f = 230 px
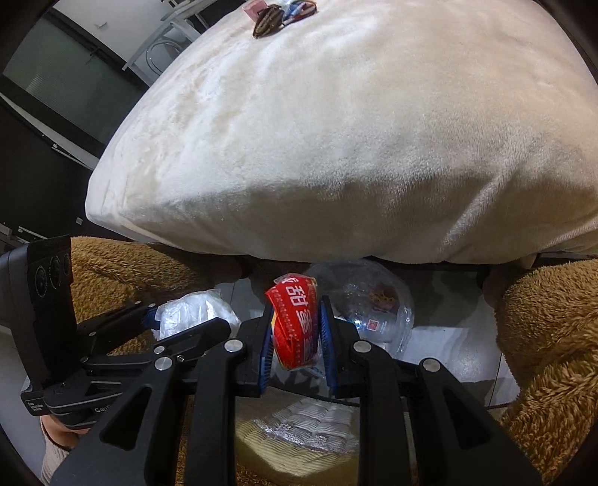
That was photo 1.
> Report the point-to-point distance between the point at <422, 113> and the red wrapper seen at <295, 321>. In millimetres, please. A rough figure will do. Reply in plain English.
Estimated: 136 millimeters.
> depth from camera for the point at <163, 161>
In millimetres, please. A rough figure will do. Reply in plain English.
I'd say 222 millimeters.
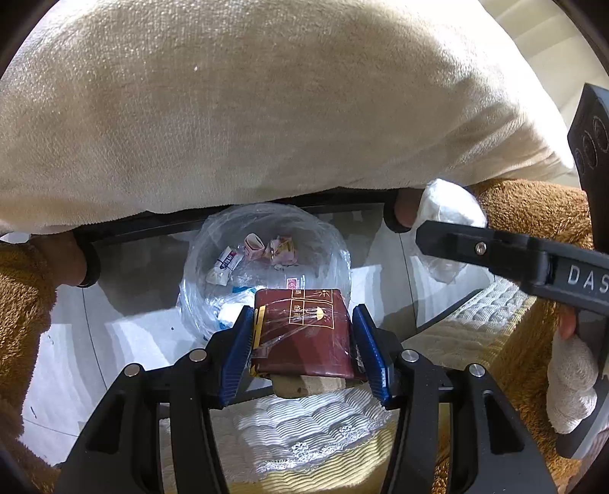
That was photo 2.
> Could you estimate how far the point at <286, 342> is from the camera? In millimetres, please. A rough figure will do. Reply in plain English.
Maybe 100 millimeters.
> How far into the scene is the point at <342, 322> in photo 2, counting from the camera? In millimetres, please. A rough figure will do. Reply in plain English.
110 millimeters.
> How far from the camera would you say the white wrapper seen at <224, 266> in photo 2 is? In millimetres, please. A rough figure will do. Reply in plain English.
It's roughly 411 millimeters from the lens.
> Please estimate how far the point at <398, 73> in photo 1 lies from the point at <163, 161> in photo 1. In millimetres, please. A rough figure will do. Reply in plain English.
That's roughly 251 millimeters.
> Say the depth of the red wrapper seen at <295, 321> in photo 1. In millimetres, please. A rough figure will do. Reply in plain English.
Its depth is about 100 millimeters.
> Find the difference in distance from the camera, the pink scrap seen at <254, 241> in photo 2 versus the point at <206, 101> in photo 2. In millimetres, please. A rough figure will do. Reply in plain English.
346 millimeters.
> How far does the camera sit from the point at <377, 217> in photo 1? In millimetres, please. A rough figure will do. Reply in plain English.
Somewhere near 163 millimeters.
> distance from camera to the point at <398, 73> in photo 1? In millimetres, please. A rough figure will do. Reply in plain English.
The point at <398, 73> in photo 1 sits about 109 millimeters away.
